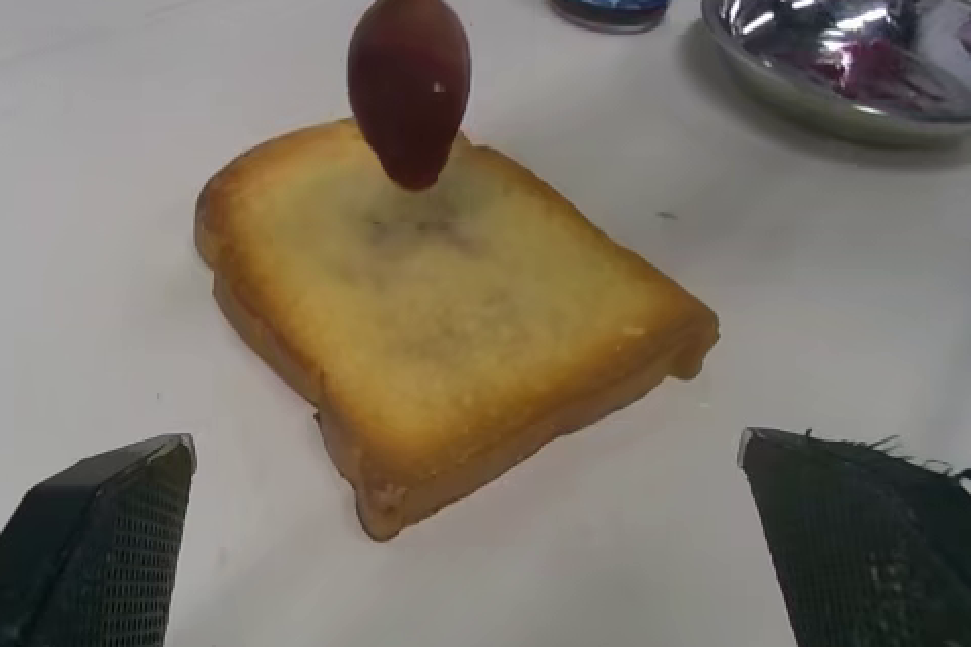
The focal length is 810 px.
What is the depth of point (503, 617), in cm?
17.7
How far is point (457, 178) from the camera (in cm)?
25.2
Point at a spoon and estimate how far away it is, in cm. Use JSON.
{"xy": [410, 70], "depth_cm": 18.5}
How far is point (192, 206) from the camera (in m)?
0.263
